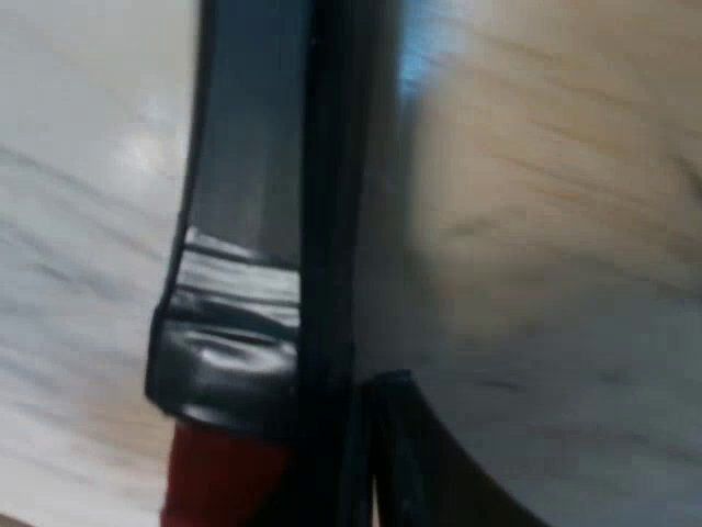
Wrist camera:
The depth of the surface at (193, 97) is 10.6 centimeters.
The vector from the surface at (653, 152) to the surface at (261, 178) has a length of 5.7 centimeters.
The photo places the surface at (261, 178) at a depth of 10.4 centimeters.
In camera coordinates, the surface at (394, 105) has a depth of 10.1 centimeters.
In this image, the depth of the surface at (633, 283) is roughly 10.2 centimeters.
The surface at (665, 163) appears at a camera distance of 9.5 centimeters.
